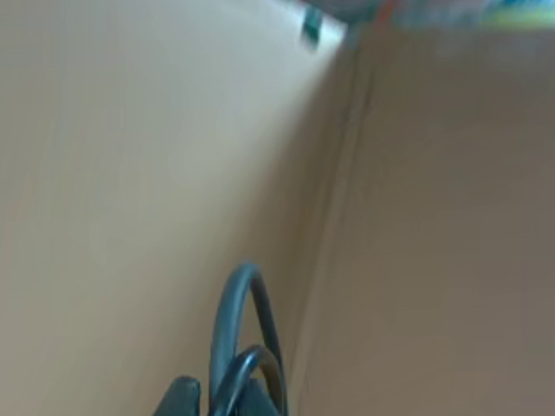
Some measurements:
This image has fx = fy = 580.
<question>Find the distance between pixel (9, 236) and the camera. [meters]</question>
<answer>0.574 m</answer>
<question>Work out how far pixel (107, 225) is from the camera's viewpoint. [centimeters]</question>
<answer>67.3 cm</answer>
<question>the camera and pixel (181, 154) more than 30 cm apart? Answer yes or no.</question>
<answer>yes</answer>
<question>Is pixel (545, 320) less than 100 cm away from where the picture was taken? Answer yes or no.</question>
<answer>yes</answer>
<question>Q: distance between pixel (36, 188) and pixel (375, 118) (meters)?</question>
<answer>0.590 m</answer>
